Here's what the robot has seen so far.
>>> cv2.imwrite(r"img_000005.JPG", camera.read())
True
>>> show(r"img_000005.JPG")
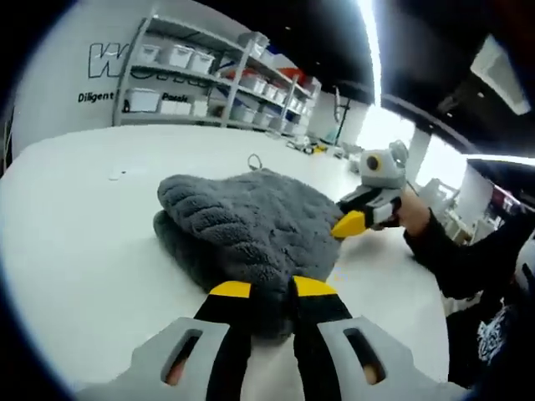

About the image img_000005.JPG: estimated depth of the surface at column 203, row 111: 86 inches.
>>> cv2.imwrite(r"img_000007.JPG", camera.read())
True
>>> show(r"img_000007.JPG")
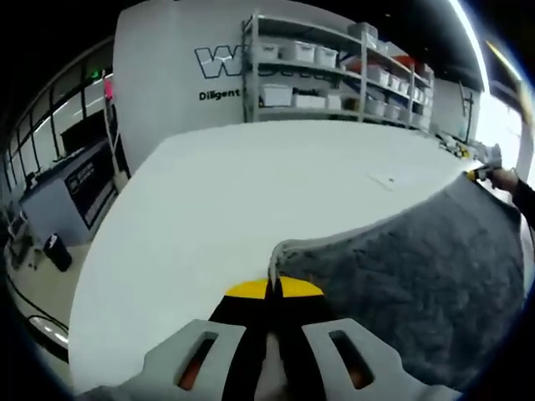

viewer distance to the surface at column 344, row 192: 9 inches.
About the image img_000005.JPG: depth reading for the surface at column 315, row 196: 9 inches.
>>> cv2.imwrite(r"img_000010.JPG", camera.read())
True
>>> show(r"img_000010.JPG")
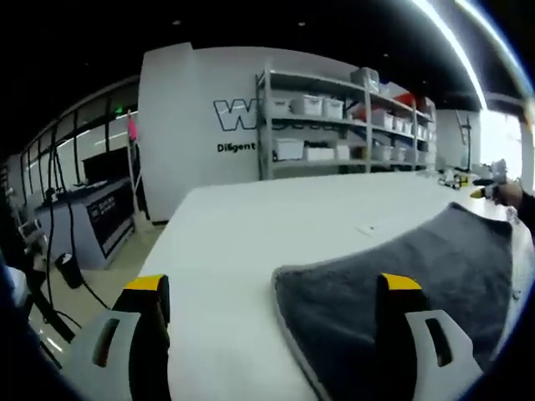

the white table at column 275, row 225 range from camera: 16 inches.
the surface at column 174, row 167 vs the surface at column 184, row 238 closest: The surface at column 184, row 238.
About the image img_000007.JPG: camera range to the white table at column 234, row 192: 9 inches.
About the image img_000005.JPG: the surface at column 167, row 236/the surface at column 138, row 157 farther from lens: The surface at column 138, row 157.
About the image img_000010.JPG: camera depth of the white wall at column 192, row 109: 79 inches.
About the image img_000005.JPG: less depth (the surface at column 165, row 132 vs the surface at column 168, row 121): The surface at column 165, row 132.
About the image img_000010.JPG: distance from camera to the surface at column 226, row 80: 80 inches.
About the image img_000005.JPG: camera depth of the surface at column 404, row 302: 6 inches.
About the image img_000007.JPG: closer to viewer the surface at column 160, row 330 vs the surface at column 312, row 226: The surface at column 160, row 330.
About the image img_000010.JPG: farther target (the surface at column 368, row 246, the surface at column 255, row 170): The surface at column 255, row 170.
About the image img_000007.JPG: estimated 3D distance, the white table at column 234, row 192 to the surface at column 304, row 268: 5 inches.
